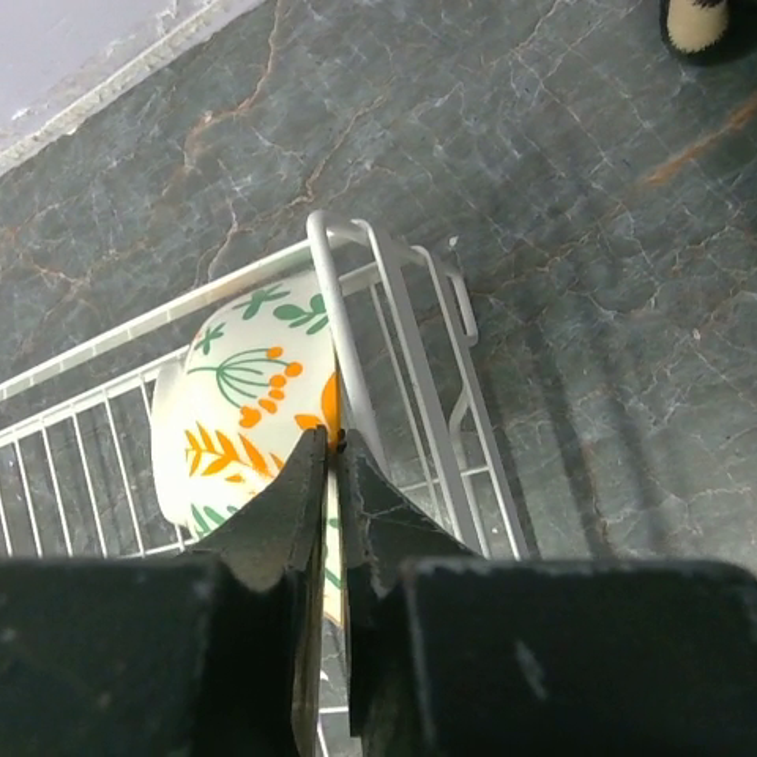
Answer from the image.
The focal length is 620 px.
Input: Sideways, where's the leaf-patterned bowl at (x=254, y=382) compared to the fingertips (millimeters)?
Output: left: 21
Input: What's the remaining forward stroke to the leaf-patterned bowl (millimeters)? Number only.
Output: 21
